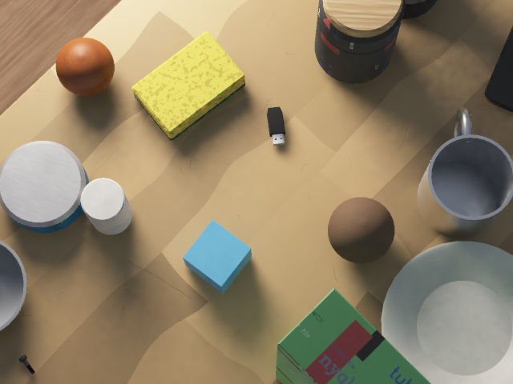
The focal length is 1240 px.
The distance from the camera to the ball near x=361, y=230 comes out to 113.4 cm.
A grasp on the sponge near x=189, y=86 requires a jaw opening of about 6.5 cm.
The maximum extent of the sponge near x=189, y=86 is roughly 9.6 cm.
Edge to edge, the cube near x=217, y=256 spans 5.0 cm.
